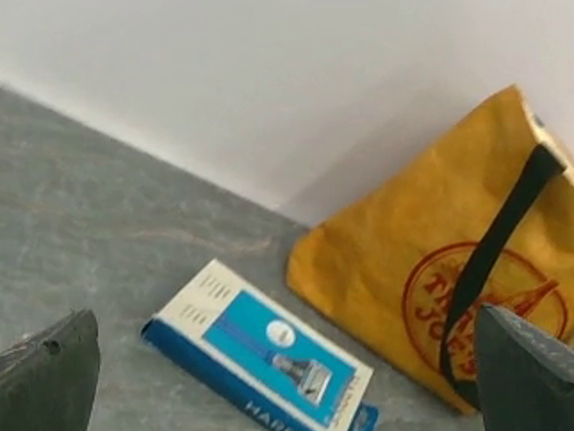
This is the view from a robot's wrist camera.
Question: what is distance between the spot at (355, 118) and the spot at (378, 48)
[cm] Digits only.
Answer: 8.6

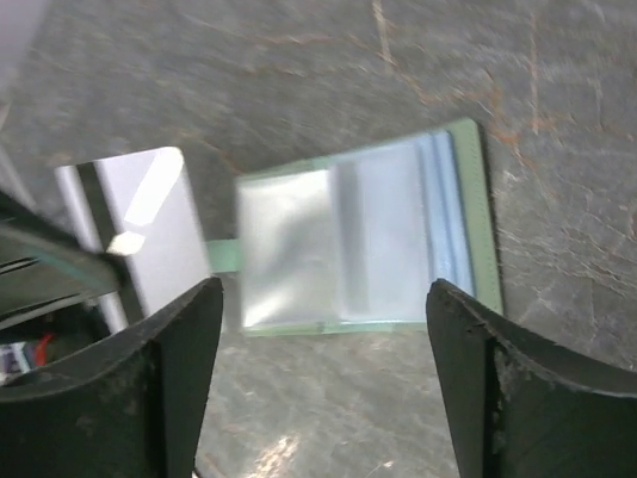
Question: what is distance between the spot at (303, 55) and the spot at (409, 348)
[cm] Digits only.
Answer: 19.2

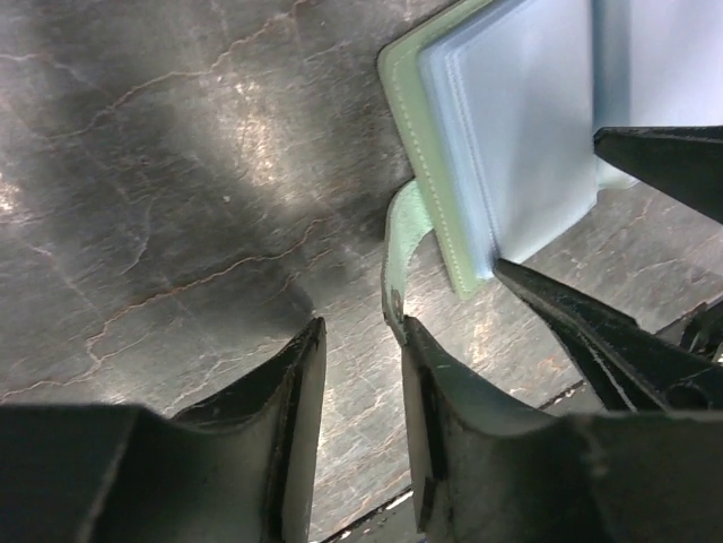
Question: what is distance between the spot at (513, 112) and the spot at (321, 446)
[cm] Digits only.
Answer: 14.5

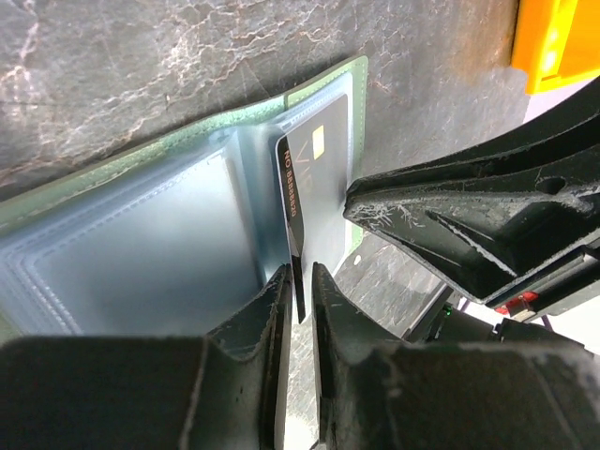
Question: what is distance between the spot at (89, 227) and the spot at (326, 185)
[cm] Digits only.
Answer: 9.4

